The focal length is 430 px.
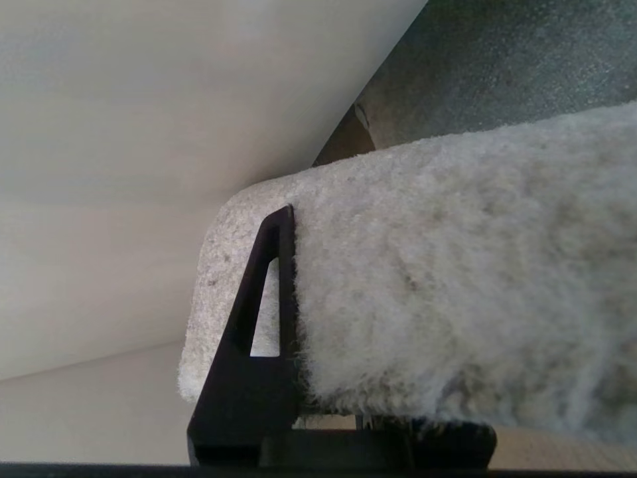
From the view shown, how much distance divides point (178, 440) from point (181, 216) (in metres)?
0.480

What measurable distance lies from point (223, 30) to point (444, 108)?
27.5 cm

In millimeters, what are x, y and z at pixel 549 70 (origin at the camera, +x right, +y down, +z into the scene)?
(155, -115, 302)

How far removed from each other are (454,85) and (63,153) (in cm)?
31.0

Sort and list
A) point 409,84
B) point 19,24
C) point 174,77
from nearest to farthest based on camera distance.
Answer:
point 19,24, point 174,77, point 409,84

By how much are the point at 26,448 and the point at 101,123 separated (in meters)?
0.549

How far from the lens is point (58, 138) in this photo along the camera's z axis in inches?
6.09

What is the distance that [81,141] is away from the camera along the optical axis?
16.1 cm

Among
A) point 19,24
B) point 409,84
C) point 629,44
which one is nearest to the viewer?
point 19,24

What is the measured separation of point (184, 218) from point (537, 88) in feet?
0.847

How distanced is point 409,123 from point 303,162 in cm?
18.8

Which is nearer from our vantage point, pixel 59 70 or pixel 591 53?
pixel 59 70

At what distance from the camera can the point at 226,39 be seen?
14.9 cm

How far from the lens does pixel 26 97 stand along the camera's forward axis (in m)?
0.132

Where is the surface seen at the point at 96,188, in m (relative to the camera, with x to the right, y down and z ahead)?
(-0.105, -0.024, 0.194)

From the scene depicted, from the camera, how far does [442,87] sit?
1.233ft

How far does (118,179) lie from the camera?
19.6 centimetres

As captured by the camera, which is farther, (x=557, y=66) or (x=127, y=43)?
(x=557, y=66)

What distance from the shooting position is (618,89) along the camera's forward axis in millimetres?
269

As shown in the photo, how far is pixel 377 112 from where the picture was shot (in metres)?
0.449

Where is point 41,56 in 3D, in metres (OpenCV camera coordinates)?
(-0.084, -0.056, 0.122)

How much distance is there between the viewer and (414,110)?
0.407 m

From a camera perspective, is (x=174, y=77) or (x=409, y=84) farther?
(x=409, y=84)
